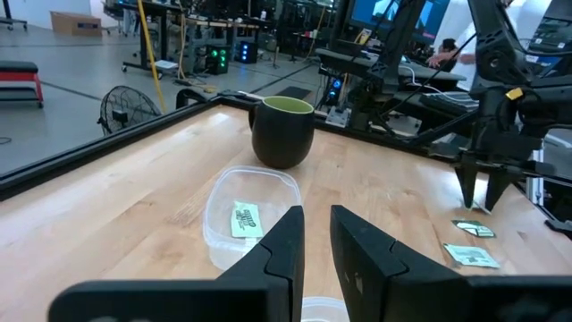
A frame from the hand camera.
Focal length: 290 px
Q1. What's the distance to the spot at (55,244) from the camera position? [mm] A rough figure will do. Reply in plain English.
A1. I'd estimate 269 millimeters.

Q2. Of the spot at (306,271) and the spot at (512,207), which sits deeper in the scene? Reply in plain English.
A2. I think the spot at (512,207).

Q3. Looking at this photo, is the spot at (322,228) or the spot at (275,233) farther from where the picture was taken? Reply in plain English.
A3. The spot at (322,228) is more distant.

Q4. From the camera's point of view, is the spot at (175,136) or the spot at (66,249) farther away? Reply in plain English.
A4. The spot at (175,136) is further away.

Q5. Estimate the distance that separates the spot at (306,271) and the spot at (322,228). [mm] A rough figure will do. Reply in plain English.
A5. That's roughly 79 millimeters.

